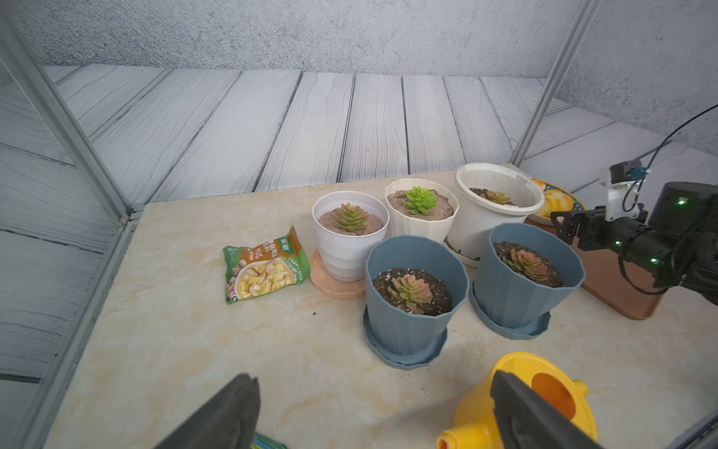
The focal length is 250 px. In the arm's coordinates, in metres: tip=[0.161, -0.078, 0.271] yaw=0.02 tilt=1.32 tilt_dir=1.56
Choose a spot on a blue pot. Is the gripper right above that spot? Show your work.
Blue pot: at (512, 300)
Spot straight below the gripper: below the picture
Gap right in the picture ≈ 0.237 m
Gap up in the picture ≈ 0.184 m
Picture right, in the arm's axes = (cos(yaw), sin(yaw)) = (cos(0.02), sin(0.02)) = (1.000, 0.020)
Picture up, in the arm's axes = (-sin(yaw), cos(yaw)) = (-0.020, 1.000)
Move = gap right × picture right + gap up × picture up = 0.237 × (1.000, 0.020) + 0.184 × (-0.020, 1.000) = (0.233, 0.189) m
Goal = tip + move = (0.161, -0.078) + (0.233, 0.189) = (0.394, 0.111) m
Length of the move = √(0.233² + 0.189²) = 0.300 m
Lined up (within 0.02 m)? 0.300 ≥ 0.02, so no
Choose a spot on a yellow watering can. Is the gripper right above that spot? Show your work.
Yellow watering can: at (475, 432)
Spot straight below the gripper: below the picture
Gap right in the picture ≈ 0.119 m
Gap up in the picture ≈ 0.026 m
Picture right, in the arm's axes = (cos(yaw), sin(yaw)) = (cos(0.02), sin(0.02)) = (1.000, 0.020)
Picture up, in the arm's axes = (-sin(yaw), cos(yaw)) = (-0.020, 1.000)
Move = gap right × picture right + gap up × picture up = 0.119 × (1.000, 0.020) + 0.026 × (-0.020, 1.000) = (0.118, 0.028) m
Goal = tip + move = (0.161, -0.078) + (0.118, 0.028) = (0.279, -0.050) m
Length of the move = √(0.118² + 0.028²) = 0.121 m
Lined up (within 0.02 m)? 0.121 ≥ 0.02, so no
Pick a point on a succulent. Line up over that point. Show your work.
Succulent: at (410, 290)
Spot straight below the gripper: below the picture
Gap right in the picture ≈ 0.080 m
Gap up in the picture ≈ 0.179 m
Picture right, in the arm's axes = (cos(yaw), sin(yaw)) = (cos(0.02), sin(0.02)) = (1.000, 0.020)
Picture up, in the arm's axes = (-sin(yaw), cos(yaw)) = (-0.020, 1.000)
Move = gap right × picture right + gap up × picture up = 0.080 × (1.000, 0.020) + 0.179 × (-0.020, 1.000) = (0.076, 0.181) m
Goal = tip + move = (0.161, -0.078) + (0.076, 0.181) = (0.237, 0.103) m
Length of the move = √(0.076² + 0.181²) = 0.196 m
Lined up before the move (within 0.02 m)? 0.196 ≥ 0.02, so no
